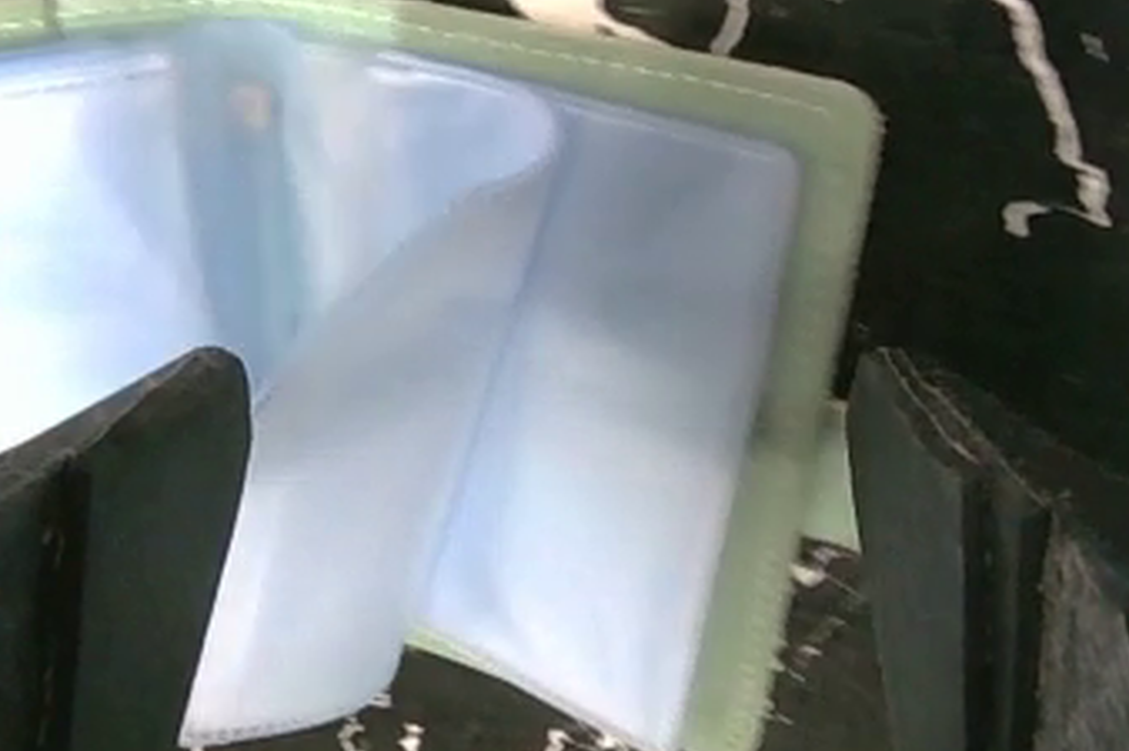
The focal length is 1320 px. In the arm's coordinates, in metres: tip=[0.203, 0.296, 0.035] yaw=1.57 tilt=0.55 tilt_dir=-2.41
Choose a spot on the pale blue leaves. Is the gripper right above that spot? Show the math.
Pale blue leaves: pixel (522, 452)
Where the gripper would land: (606, 300)
Offset right in the picture ~ -0.011 m
Offset up in the picture ~ -0.025 m
Picture right, in the arm's axes = (cos(yaw), sin(yaw)) = (cos(1.57), sin(1.57)) = (0.001, 1.000)
Picture up, in the arm's axes = (-sin(yaw), cos(yaw)) = (-1.000, 0.001)
Move = offset right * picture right + offset up * picture up = -0.011 * (0.001, 1.000) + (-0.025) * (-1.000, 0.001) = (0.025, -0.011) m
New position = tip + move = (0.203, 0.296) + (0.025, -0.011) = (0.228, 0.285) m
Length of the move = sqrt(0.025**2 + (-0.011)**2) = 0.027 m
Lined up (within 0.02 m)? 0.027 >= 0.02, so no
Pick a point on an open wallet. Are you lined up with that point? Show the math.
Open wallet: pixel (803, 382)
Where the gripper would land: (606, 300)
Offset right in the picture ~ 0.025 m
Offset up in the picture ~ -0.008 m
Picture right, in the arm's axes = (cos(yaw), sin(yaw)) = (cos(1.57), sin(1.57)) = (0.001, 1.000)
Picture up, in the arm's axes = (-sin(yaw), cos(yaw)) = (-1.000, 0.001)
Move = offset right * picture right + offset up * picture up = 0.025 * (0.001, 1.000) + (-0.008) * (-1.000, 0.001) = (0.008, 0.025) m
New position = tip + move = (0.203, 0.296) + (0.008, 0.025) = (0.211, 0.321) m
Length of the move = sqrt(0.008**2 + 0.025**2) = 0.026 m
Lined up (within 0.02 m)? 0.026 >= 0.02, so no
